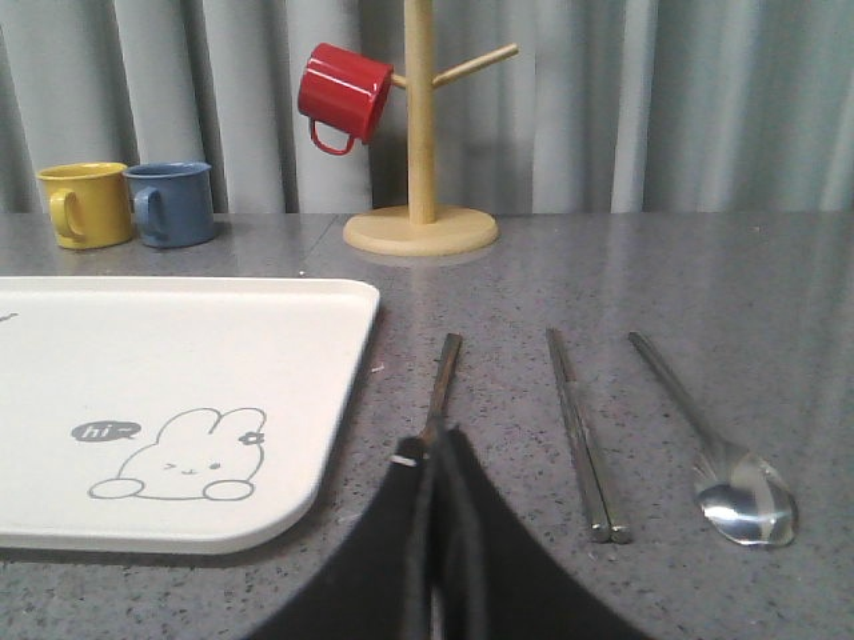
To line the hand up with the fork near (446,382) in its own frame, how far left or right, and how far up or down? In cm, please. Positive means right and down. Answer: (0.8, 8.7)
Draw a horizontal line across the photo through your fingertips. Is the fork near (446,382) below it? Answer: no
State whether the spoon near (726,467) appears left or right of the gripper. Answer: right
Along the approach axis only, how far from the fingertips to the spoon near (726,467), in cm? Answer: 14.1
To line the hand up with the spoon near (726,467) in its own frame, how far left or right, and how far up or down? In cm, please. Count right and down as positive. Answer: (12.4, 9.2)
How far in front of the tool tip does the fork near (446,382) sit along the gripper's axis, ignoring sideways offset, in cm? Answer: 20.9
